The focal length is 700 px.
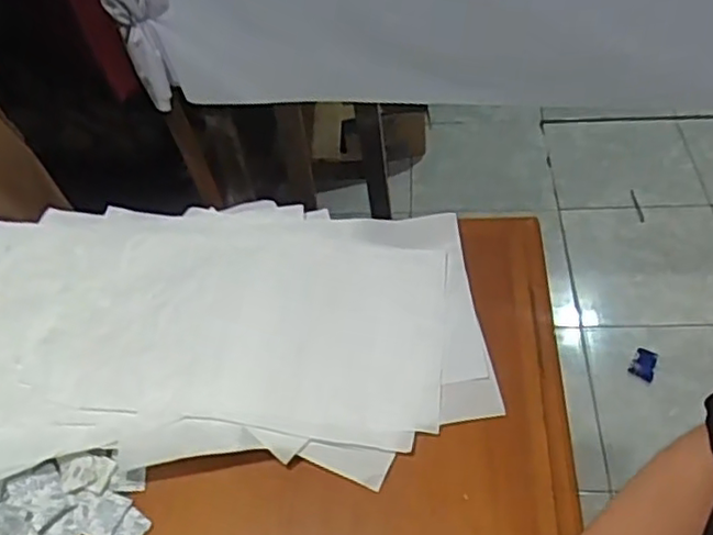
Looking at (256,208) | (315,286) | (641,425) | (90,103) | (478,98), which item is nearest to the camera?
(315,286)

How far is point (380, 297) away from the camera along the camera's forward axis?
0.707 m

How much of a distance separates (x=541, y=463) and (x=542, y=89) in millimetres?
570

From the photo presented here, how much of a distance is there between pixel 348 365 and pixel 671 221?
4.385 feet

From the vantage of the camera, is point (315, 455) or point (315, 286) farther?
point (315, 286)

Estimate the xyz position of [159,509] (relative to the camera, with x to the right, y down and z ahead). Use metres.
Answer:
(-0.165, 0.203, 0.595)

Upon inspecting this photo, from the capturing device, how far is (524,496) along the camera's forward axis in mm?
570

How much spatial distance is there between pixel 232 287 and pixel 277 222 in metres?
0.094

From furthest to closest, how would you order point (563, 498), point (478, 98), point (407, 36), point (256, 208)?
point (478, 98), point (407, 36), point (256, 208), point (563, 498)

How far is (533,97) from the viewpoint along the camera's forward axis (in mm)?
998

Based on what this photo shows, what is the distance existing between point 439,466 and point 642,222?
52.34 inches

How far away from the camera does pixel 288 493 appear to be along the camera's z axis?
0.595 meters

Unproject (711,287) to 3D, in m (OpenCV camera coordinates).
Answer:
(0.815, 0.045, 1.557)

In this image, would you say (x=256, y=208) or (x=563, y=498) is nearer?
(x=563, y=498)

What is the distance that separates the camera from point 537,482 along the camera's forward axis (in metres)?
0.578

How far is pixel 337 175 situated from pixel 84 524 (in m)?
1.245

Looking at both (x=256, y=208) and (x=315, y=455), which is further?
(x=256, y=208)

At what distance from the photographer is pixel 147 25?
927 mm

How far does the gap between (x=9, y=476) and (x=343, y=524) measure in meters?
0.286

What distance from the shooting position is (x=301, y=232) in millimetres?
756

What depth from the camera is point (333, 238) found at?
0.748 metres

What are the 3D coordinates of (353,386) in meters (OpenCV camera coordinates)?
(-0.003, 0.109, 0.640)

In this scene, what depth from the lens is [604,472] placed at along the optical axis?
1.309 meters
